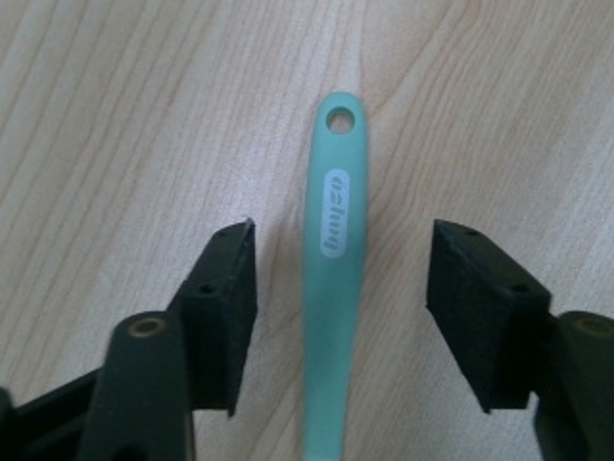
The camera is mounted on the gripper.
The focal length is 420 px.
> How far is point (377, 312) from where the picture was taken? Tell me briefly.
Depth: 12.4 centimetres.
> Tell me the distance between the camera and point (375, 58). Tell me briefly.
Approximately 12.4 centimetres.
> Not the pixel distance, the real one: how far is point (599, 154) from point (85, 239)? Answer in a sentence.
I get 15.6 centimetres.
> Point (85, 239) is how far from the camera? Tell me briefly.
About 12.7 centimetres from the camera.
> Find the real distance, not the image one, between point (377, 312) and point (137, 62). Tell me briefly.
About 10.5 centimetres.
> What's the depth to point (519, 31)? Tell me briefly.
12.2 centimetres, roughly.
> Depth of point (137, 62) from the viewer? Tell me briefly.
Estimated at 12.6 centimetres.
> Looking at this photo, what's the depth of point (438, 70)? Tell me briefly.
Depth: 12.3 centimetres.
